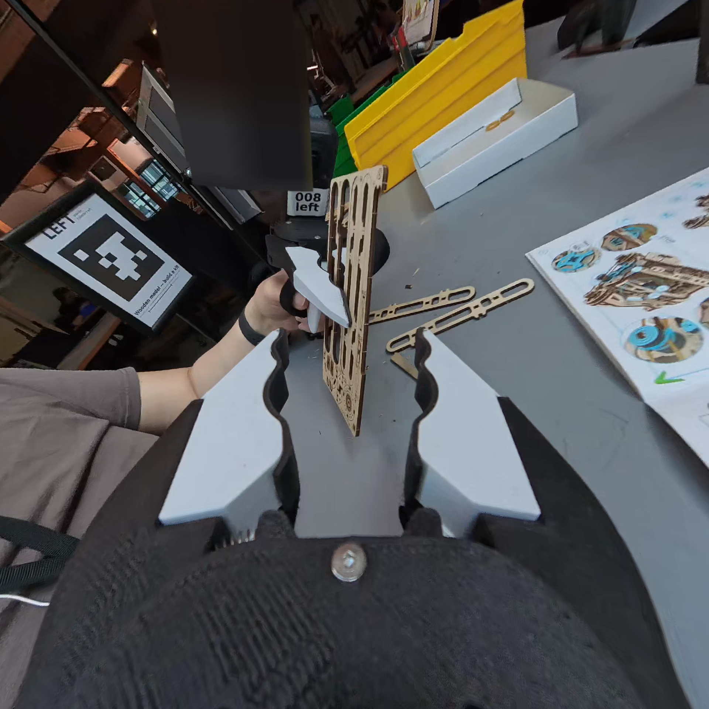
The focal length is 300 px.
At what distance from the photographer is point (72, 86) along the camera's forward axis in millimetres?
3590

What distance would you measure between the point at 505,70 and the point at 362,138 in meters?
0.231

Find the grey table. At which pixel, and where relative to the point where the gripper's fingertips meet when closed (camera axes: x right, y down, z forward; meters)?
(537, 364), offset (0.120, 0.020, 0.039)

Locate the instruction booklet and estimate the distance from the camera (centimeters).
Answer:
[648, 307], 16.8 centimeters

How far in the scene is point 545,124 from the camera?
327 mm

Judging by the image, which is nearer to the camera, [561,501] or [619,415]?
[561,501]

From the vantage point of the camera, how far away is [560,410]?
0.169 meters

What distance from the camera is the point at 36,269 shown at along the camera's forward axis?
4795 mm

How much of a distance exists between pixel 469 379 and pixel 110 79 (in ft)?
21.271

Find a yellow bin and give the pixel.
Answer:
(441, 99)

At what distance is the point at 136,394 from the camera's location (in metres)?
0.392

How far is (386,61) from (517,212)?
79.95 inches

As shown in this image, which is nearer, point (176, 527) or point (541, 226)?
point (176, 527)

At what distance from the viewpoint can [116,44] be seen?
365.9cm

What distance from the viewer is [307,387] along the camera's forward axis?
0.323m

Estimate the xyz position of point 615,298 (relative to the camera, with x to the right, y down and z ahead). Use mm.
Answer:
(160, -34, 182)

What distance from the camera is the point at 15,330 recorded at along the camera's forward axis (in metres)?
4.386

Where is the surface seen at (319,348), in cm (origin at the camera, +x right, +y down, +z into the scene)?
(-4.2, -0.7, 35.5)

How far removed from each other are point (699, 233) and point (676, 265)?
0.028 m

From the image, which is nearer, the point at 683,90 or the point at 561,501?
the point at 561,501
